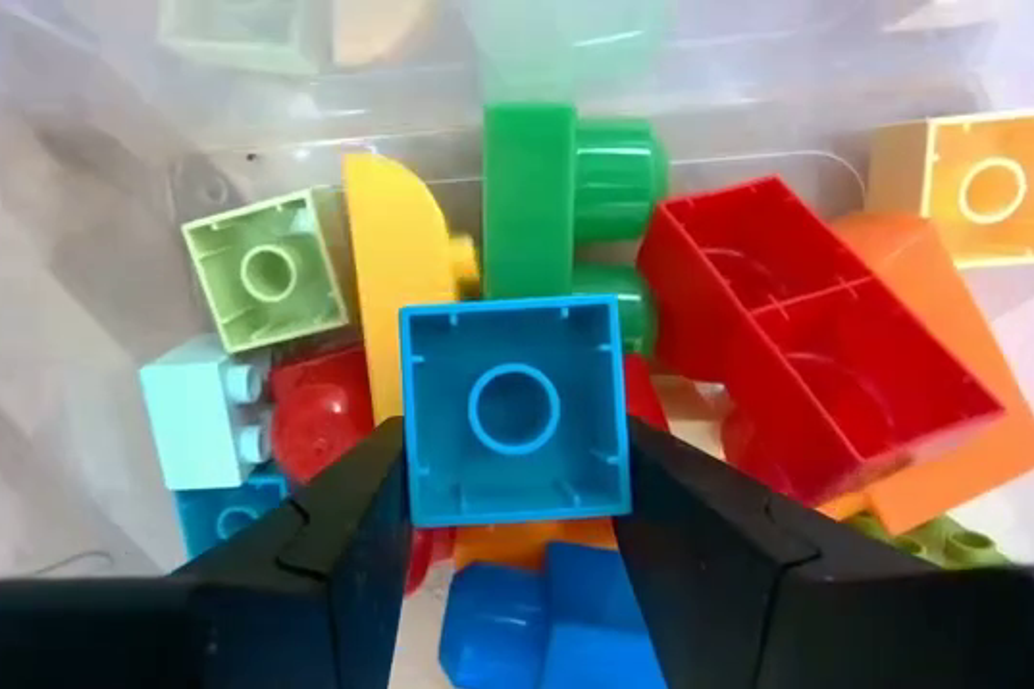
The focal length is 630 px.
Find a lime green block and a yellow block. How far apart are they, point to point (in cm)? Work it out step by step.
Lime green block: at (257, 247), depth ≈ 14.8 cm
Yellow block: at (414, 262), depth ≈ 13.2 cm
Gap in the image plane ≈ 3.9 cm
Depth gap = 14.8 - 13.2 = 1.6 cm
Distance = √(gap in the image plane² + depth gap²) = √(3.9² + 1.6²) = 4.2 cm
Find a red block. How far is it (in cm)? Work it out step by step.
Position in the image: (786, 326)
Edge pixels: (654, 213), (897, 466)
Size in the image = √((897 - 654)² + (466 - 213)²) = 351 px
Actual size ≈ 6.5 cm
Depth = focal length · actual size / size in the image = 630 · 6.5 / 351 = 11.7 cm
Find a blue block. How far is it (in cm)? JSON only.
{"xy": [513, 362], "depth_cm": 9.6}
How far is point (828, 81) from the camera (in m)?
0.150
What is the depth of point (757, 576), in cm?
6.2
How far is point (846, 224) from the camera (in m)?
0.148
